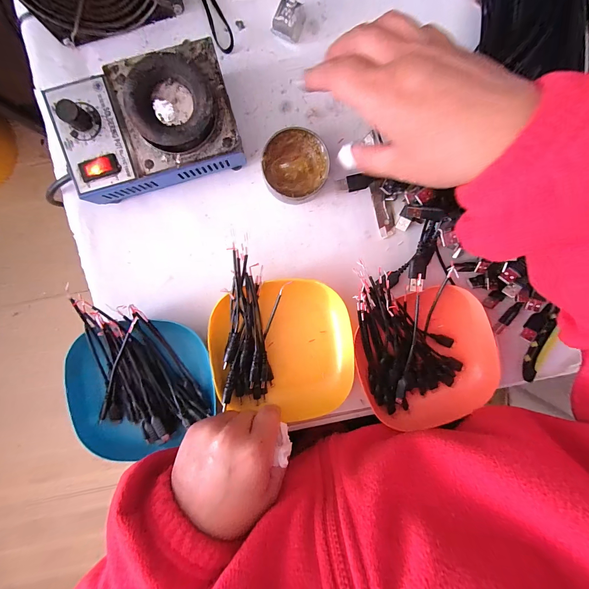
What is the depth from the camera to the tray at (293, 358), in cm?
30.0
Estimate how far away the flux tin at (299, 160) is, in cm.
28.4
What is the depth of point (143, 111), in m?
0.23
